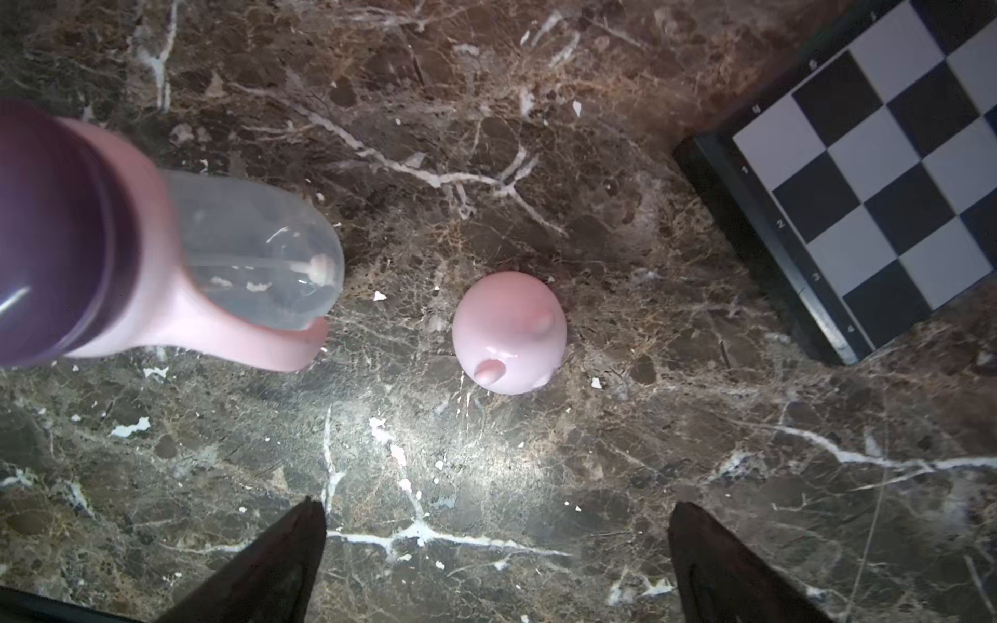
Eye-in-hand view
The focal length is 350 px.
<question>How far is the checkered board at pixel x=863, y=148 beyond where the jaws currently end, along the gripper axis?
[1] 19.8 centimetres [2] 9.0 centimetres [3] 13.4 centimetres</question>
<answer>3</answer>
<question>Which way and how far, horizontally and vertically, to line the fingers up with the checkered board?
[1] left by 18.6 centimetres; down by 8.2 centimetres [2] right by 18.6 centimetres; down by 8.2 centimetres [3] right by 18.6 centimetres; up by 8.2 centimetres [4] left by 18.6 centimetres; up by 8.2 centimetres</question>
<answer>3</answer>
